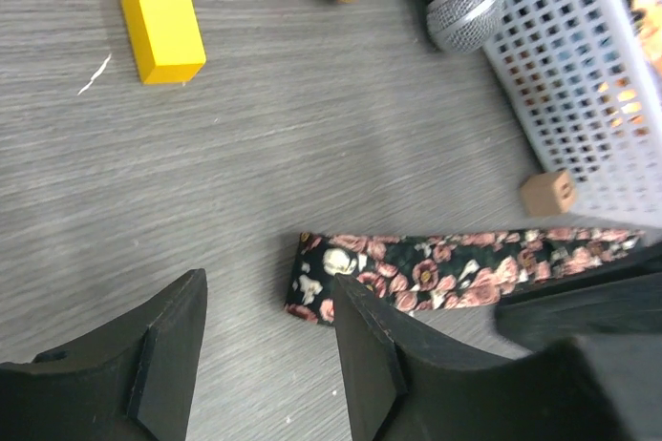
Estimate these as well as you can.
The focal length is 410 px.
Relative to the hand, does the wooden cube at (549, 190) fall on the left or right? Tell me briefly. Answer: Right, as far as I can tell.
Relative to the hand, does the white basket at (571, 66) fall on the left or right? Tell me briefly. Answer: Right, as far as I can tell.
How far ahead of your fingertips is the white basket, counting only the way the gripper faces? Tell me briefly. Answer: 20.1 cm.
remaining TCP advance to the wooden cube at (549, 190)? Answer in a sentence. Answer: That'd be 16.7 cm.
